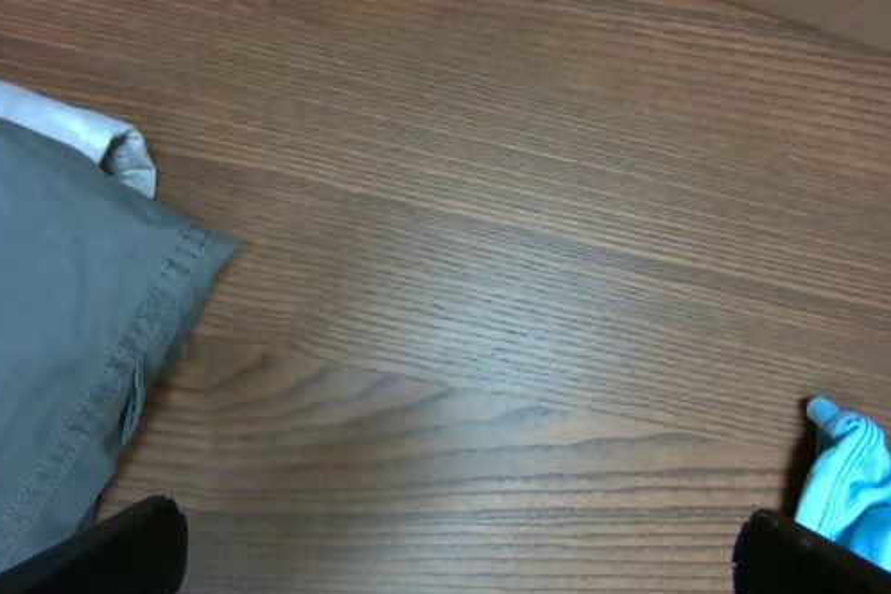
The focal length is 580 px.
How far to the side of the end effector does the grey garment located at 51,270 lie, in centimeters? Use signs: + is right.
-15

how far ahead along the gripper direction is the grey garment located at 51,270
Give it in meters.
0.13

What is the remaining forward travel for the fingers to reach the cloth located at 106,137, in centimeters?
18

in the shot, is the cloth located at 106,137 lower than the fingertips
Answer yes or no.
no

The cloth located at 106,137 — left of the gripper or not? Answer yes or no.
yes

